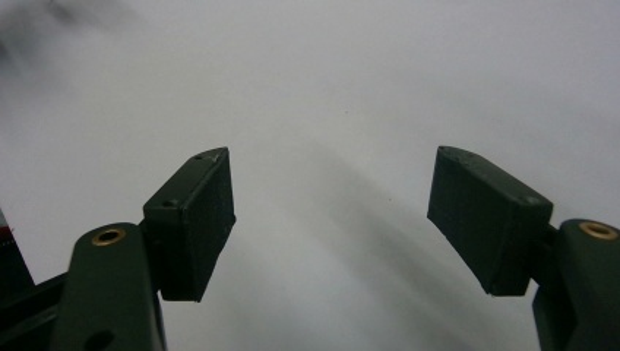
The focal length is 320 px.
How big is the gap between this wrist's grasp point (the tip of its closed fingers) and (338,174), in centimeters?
5.1

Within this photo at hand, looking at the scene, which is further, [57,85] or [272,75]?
[57,85]

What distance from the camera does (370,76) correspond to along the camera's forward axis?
0.620 feet

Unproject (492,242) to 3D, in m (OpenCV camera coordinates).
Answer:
(0.044, 0.016, 0.075)

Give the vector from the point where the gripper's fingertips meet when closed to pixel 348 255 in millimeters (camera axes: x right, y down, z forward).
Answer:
(9, 29, 30)

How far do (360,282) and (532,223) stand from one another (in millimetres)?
80

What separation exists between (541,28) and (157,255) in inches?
8.55

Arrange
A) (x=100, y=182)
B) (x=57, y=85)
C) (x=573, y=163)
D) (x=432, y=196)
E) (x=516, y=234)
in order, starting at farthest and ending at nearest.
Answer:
(x=57, y=85)
(x=100, y=182)
(x=573, y=163)
(x=432, y=196)
(x=516, y=234)

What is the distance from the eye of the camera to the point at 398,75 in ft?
0.604

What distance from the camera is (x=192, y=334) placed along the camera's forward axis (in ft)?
0.470

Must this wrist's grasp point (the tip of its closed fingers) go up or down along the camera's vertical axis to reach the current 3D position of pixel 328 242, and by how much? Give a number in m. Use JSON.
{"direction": "down", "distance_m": 0.024}

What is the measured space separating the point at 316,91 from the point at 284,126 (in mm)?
30

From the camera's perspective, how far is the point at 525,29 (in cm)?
17.7

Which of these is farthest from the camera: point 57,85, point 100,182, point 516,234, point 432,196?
point 57,85

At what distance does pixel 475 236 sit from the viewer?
82 millimetres

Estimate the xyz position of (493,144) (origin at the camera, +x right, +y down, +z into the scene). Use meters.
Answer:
(0.087, -0.015, 0.150)

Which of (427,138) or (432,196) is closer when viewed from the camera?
(432,196)

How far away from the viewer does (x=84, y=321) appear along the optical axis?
0.160ft

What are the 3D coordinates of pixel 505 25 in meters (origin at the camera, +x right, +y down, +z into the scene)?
(0.113, -0.086, 0.182)

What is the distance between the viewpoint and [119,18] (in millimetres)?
300

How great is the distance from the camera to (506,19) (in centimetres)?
18.4

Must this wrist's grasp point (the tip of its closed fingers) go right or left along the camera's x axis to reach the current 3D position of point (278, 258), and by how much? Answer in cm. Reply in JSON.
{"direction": "left", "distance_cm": 2.3}

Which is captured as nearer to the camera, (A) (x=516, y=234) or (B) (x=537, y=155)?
(A) (x=516, y=234)

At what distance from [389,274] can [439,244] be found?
0.024 m

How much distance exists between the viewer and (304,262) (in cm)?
14.6

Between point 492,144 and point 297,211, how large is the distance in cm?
9.9

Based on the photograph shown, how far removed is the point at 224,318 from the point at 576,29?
23.2cm
